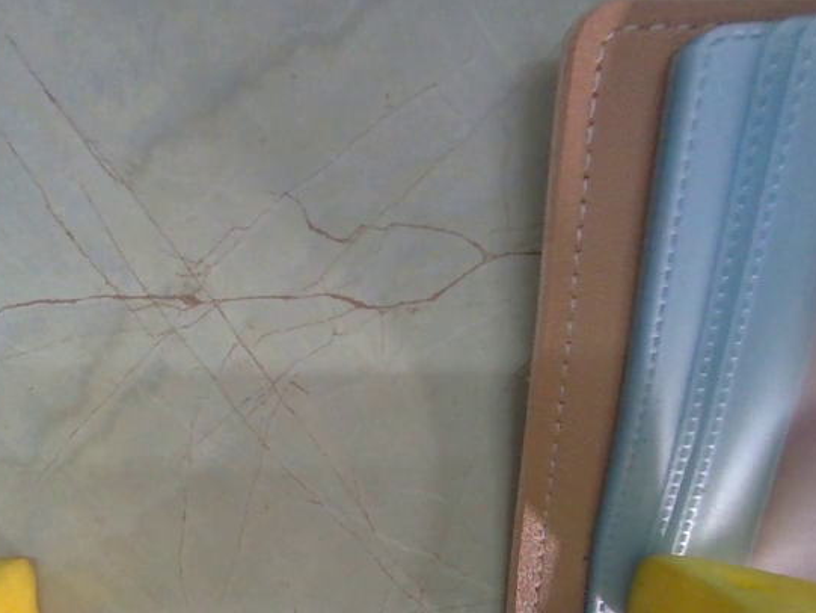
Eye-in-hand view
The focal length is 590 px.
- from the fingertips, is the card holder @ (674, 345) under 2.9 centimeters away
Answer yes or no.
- No.
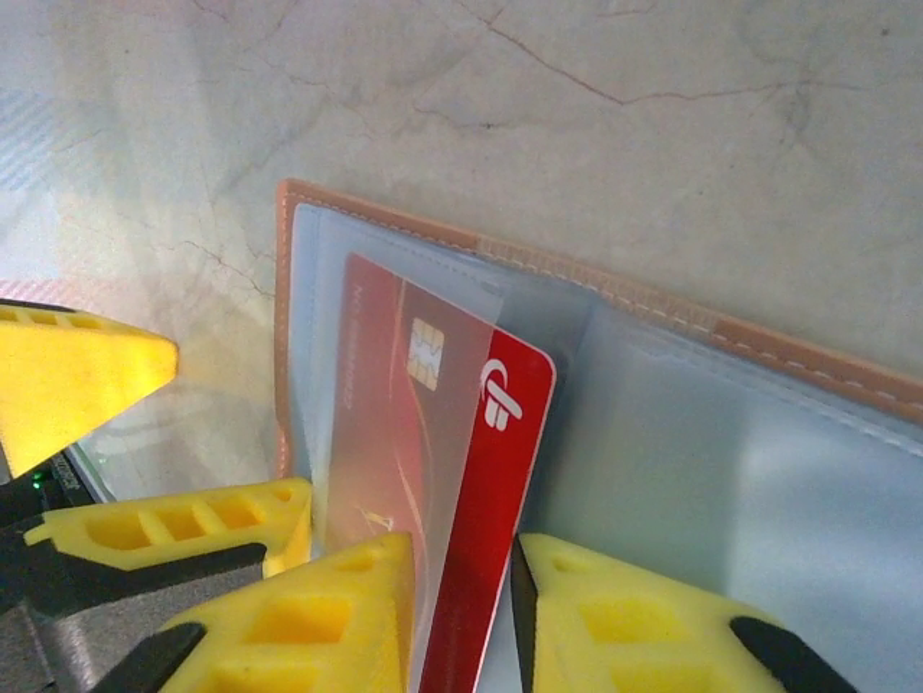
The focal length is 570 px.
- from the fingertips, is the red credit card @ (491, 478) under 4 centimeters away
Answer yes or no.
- Yes.
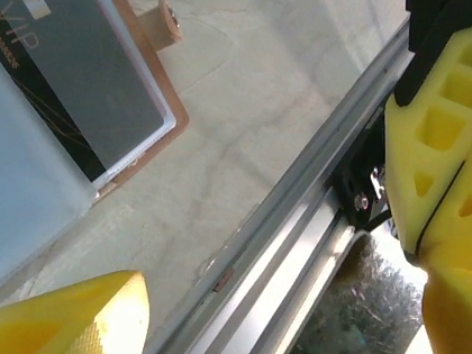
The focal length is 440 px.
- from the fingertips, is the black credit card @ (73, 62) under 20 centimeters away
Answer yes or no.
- Yes.
